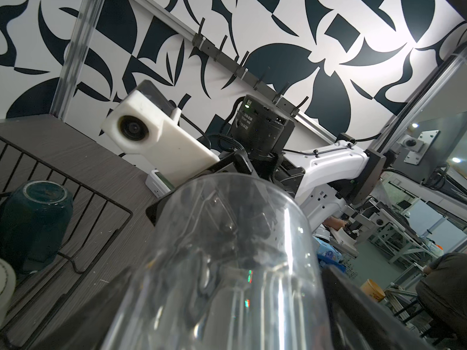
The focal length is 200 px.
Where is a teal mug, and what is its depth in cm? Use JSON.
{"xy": [29, 222], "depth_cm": 25.3}
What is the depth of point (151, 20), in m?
0.624
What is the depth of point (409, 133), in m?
0.680
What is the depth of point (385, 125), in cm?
69.7
